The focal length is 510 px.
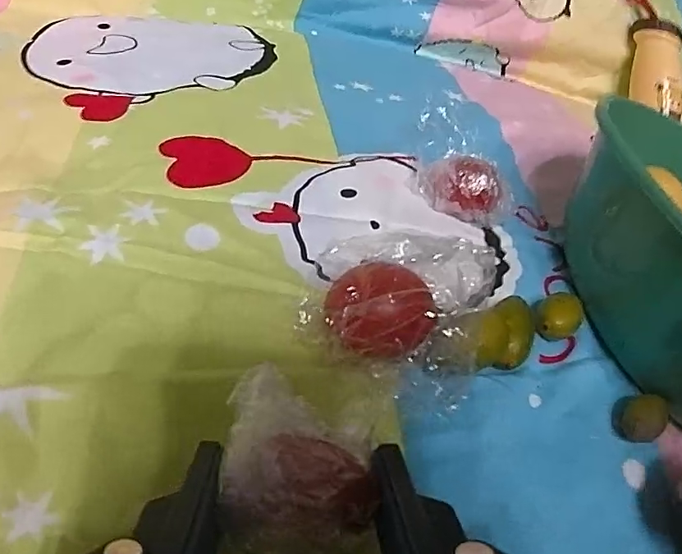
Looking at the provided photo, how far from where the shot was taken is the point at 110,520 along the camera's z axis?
0.101 m

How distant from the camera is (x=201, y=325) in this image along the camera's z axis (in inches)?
5.89

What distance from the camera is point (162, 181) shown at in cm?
19.4

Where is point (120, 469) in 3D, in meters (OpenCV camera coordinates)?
(-0.055, 0.047, 0.111)

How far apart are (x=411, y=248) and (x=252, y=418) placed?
0.115m

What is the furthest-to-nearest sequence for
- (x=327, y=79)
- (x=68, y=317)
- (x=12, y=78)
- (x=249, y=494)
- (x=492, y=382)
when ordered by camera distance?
(x=327, y=79)
(x=12, y=78)
(x=492, y=382)
(x=68, y=317)
(x=249, y=494)

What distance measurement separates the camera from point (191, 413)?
12.8 centimetres

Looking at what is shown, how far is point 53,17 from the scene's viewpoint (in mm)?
299

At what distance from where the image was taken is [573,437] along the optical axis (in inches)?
6.31

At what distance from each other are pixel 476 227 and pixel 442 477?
13.2 cm

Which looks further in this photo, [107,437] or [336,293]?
[336,293]

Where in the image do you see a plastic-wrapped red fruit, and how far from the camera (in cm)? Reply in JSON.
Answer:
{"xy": [300, 493], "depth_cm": 9.1}

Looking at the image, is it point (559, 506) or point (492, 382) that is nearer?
point (559, 506)

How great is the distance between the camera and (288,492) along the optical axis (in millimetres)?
91

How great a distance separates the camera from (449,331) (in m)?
0.152

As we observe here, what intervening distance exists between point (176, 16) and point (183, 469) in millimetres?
369

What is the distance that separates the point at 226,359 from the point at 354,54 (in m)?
0.302

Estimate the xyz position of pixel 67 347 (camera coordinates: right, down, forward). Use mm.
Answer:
(-79, 19, 130)
